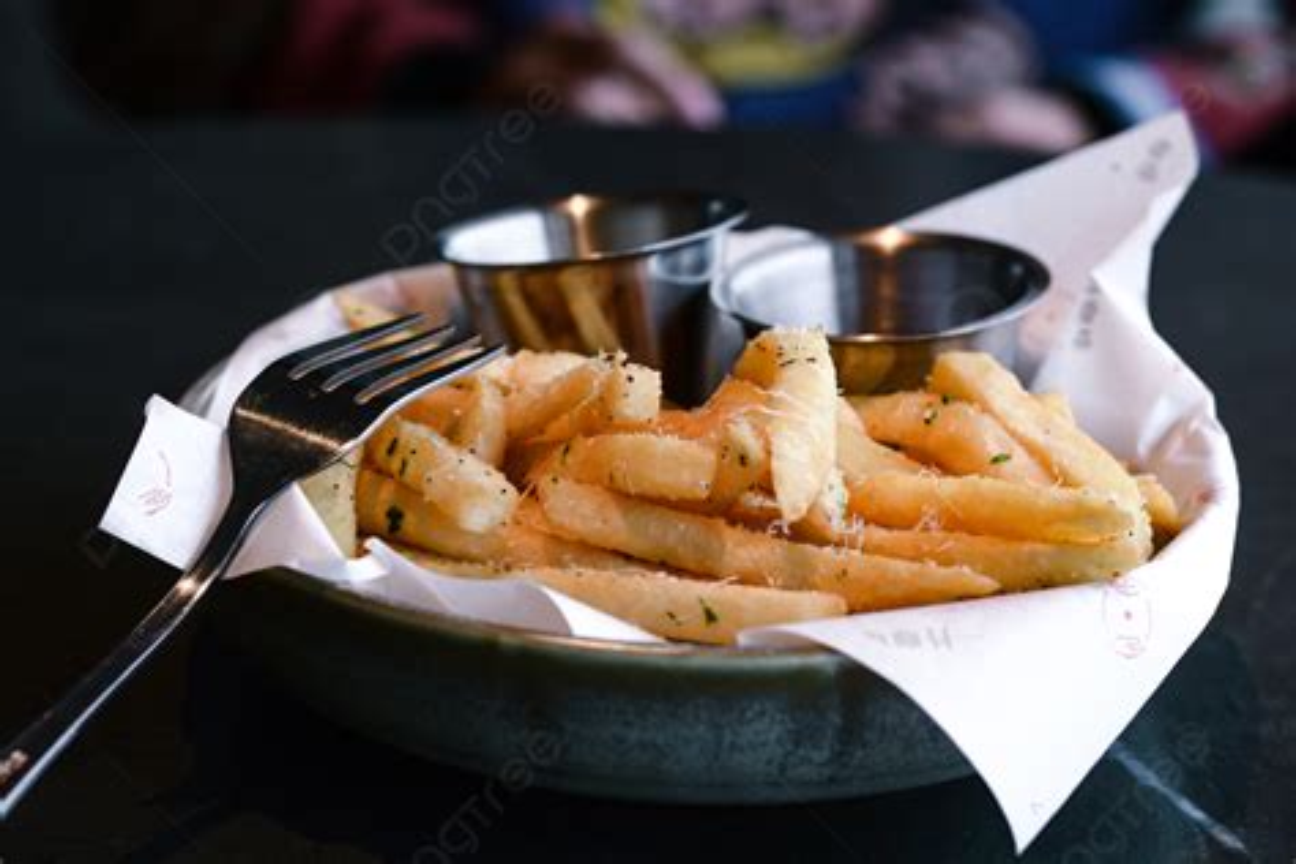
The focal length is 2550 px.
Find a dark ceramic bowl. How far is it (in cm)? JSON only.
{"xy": [591, 704], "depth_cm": 42.2}
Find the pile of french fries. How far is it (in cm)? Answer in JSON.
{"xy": [745, 485], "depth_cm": 45.0}
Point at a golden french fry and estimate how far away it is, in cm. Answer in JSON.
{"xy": [745, 553], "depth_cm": 45.0}
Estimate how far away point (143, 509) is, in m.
0.461
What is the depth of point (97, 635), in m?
0.502
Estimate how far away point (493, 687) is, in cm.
42.7
